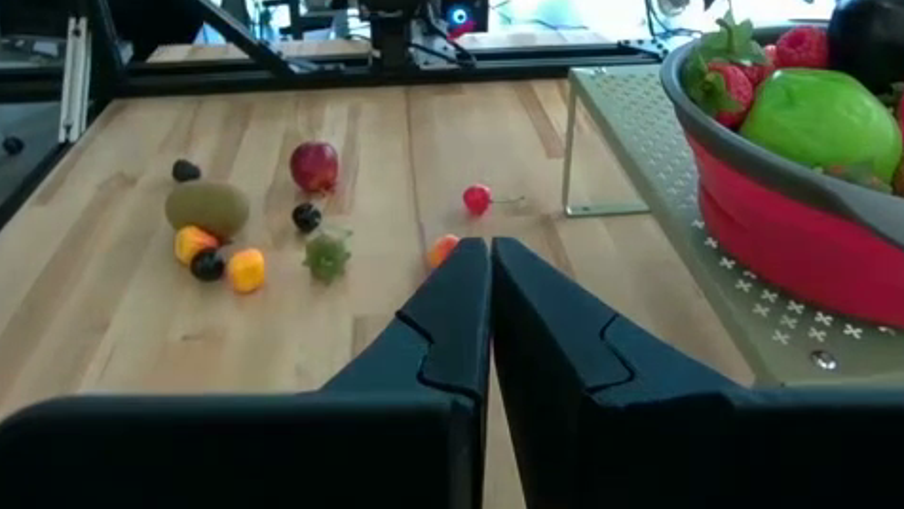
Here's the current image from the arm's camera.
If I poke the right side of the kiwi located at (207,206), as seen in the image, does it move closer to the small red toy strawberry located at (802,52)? no
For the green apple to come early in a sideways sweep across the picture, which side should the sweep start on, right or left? right
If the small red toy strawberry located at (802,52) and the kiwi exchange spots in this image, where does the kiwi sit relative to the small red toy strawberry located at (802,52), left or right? right
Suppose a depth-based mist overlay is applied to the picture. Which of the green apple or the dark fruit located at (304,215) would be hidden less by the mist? the green apple
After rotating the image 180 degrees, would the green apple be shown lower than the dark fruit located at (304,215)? yes
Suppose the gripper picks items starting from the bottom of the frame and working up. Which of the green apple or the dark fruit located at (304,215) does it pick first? the dark fruit
